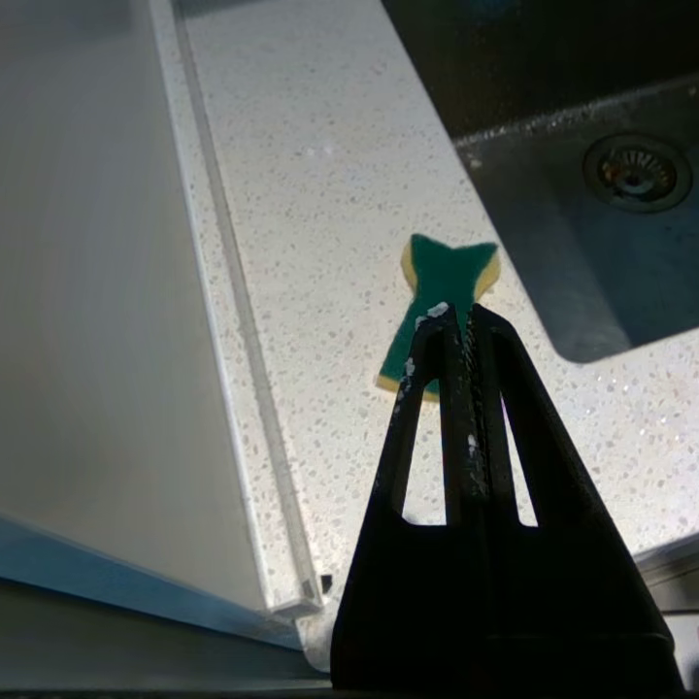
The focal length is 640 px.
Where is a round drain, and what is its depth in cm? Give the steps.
Pixel: (638, 173)
Opposite edges: (585, 156), (688, 190)
Apparent size = √((688 - 585)² + (190 - 156)²) = 108 px
True size ≈ 11.8 cm
Distance = focal length · true size / apparent size = 640 · 11.8 / 108 = 69.9 cm
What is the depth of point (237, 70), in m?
0.47
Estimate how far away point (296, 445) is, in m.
0.32
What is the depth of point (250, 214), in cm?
40.5
